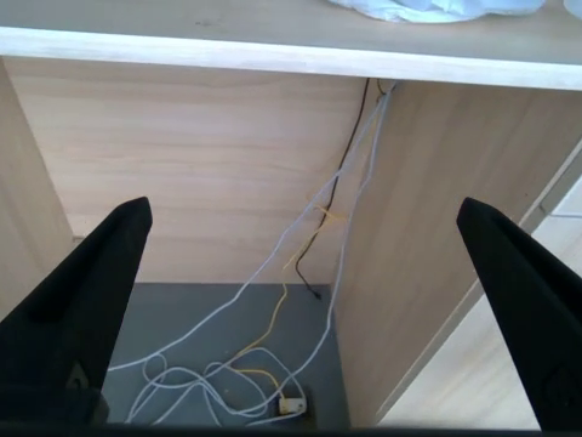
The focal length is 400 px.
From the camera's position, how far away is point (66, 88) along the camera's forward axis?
0.804 metres

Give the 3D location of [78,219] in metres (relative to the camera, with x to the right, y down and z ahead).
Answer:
(-0.550, 0.003, 1.047)

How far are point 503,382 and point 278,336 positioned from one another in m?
0.611

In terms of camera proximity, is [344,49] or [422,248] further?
[422,248]

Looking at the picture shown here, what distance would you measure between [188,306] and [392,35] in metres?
1.073

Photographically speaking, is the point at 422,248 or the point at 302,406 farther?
the point at 302,406

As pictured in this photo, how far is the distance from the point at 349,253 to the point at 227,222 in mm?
333

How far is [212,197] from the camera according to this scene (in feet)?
3.353

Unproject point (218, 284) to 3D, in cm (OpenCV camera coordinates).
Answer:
(-22.0, 20.9, 126.0)

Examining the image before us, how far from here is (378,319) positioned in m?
0.855

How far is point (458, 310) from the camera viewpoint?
0.551m

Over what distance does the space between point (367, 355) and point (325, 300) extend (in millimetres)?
335

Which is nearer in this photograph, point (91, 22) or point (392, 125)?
point (91, 22)

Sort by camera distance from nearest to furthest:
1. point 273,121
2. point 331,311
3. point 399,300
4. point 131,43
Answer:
point 131,43 → point 399,300 → point 273,121 → point 331,311

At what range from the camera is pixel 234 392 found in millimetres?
1062

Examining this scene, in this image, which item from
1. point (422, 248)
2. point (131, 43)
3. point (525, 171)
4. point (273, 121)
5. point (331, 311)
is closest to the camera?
point (131, 43)

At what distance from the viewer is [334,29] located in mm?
275

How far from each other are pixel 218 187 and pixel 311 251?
337 millimetres

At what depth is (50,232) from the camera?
95.1 cm

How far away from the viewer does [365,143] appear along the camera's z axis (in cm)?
90.8

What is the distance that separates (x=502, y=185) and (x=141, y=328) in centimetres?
101.9

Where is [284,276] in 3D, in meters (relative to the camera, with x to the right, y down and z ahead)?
(-0.016, 0.180, 1.250)

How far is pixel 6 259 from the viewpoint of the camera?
77.9 cm
